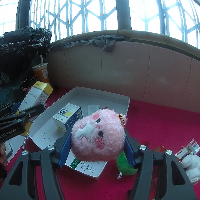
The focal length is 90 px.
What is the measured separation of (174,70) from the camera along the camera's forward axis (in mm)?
278

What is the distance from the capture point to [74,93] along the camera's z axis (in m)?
0.432

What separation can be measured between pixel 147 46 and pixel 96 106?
0.294 m

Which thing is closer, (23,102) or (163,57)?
(23,102)

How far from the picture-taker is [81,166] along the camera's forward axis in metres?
0.177

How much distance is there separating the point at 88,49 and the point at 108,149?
0.396 m

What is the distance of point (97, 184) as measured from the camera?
14.1 centimetres

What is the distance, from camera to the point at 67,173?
15.8 centimetres

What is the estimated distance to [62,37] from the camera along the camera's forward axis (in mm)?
592

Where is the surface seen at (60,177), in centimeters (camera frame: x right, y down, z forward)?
(-9.0, 17.6, 14.7)

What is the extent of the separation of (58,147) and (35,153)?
26mm

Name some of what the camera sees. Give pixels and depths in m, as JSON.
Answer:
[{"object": "white tray", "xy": [126, 98], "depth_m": 0.357}, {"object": "pink plush", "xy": [99, 135], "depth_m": 0.088}]

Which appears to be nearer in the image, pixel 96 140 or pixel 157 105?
pixel 96 140

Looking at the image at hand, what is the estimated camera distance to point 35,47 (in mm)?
278

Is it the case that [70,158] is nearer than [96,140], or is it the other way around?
[96,140]

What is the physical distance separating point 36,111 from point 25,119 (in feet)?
0.093

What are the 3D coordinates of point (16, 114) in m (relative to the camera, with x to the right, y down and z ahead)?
(-0.128, 0.022, 0.103)

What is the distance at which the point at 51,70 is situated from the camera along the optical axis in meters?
0.497
